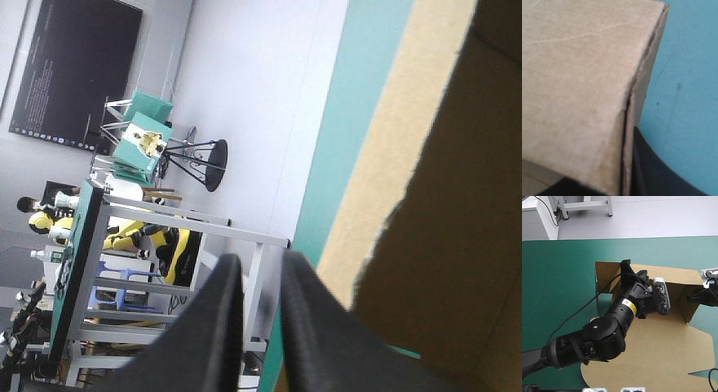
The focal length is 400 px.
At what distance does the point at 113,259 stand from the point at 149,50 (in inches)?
95.14

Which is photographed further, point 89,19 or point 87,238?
point 89,19

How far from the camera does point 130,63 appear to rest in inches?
181.34

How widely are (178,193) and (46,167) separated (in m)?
1.555

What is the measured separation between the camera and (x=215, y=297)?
0.090m

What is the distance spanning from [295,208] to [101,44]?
3353 millimetres

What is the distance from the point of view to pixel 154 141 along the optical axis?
10.128 ft

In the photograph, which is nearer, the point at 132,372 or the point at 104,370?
the point at 132,372

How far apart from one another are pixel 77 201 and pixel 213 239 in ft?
3.480

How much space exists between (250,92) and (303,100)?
78.7cm

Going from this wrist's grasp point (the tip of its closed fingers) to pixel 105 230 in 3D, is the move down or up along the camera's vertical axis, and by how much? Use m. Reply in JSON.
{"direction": "down", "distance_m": 0.206}

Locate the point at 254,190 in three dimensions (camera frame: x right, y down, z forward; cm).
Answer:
(-2.5, 10.0, 270.8)

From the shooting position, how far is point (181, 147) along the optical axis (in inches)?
148.38

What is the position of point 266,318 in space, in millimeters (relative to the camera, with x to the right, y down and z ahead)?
(52, 784, 2229)

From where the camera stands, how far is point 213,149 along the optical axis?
11.523 ft

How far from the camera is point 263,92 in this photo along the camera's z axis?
114.32 inches

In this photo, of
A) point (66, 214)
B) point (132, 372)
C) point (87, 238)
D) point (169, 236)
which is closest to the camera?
point (132, 372)

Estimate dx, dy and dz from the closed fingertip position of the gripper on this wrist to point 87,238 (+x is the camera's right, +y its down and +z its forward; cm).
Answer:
(-71.1, 22.8, 157.5)

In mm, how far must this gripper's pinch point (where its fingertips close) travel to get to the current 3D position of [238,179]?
2854

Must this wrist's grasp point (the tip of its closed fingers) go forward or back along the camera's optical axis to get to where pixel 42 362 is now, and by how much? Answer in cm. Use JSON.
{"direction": "forward", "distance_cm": 166.3}

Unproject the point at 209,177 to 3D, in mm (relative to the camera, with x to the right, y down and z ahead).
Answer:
(-409, 15, 3448)

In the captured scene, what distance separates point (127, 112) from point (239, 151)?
918 mm

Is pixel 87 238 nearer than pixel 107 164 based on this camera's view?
Yes

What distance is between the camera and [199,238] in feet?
10.481

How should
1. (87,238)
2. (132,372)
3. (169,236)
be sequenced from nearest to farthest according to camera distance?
(132,372)
(87,238)
(169,236)

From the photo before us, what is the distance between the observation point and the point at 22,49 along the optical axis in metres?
4.203

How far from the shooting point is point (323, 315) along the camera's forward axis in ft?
0.269
